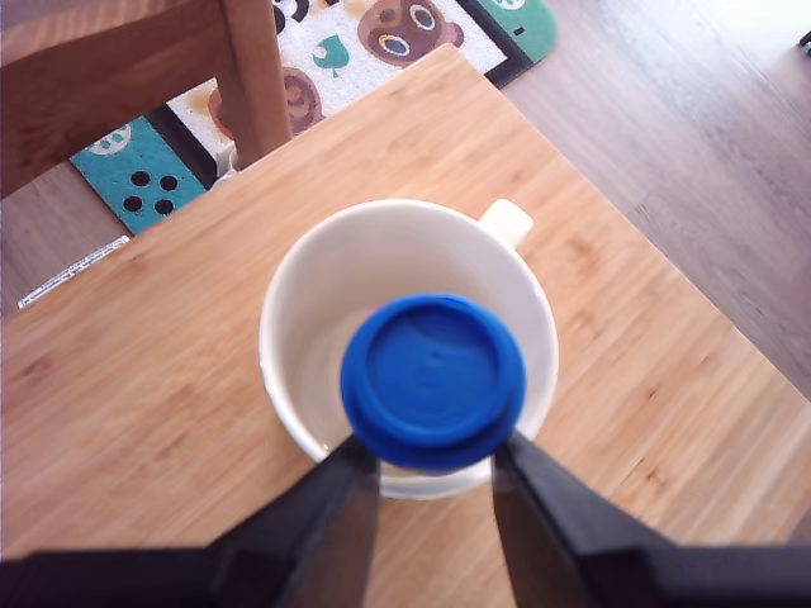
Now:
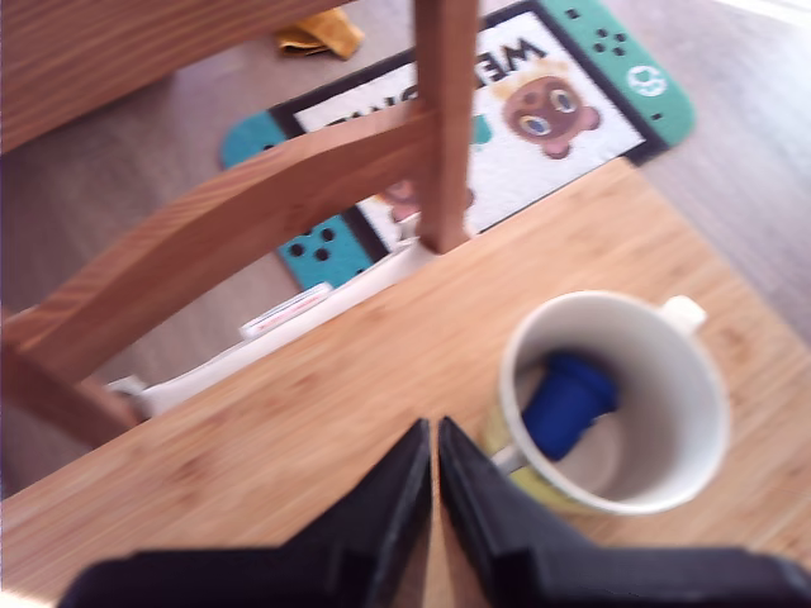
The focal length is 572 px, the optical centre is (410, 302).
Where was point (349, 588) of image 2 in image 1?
on the gripper
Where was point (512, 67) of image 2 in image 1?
out of view
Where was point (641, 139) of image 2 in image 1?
[504, 57]
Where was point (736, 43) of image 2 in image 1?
out of view
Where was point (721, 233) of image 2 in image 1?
[588, 150]
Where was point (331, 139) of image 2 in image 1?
[59, 33]
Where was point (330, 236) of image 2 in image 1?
[171, 184]
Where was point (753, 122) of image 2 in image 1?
[612, 33]
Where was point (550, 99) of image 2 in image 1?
[409, 16]
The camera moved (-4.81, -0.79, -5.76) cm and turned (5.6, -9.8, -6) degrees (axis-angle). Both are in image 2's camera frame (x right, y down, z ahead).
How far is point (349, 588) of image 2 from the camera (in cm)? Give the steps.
Match in image 1: it moves with the camera, so can't triangulate
Depth: about 6.1 cm
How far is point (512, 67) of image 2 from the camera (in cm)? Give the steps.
Match in image 1: out of view, so can't triangulate
Depth: about 118.7 cm
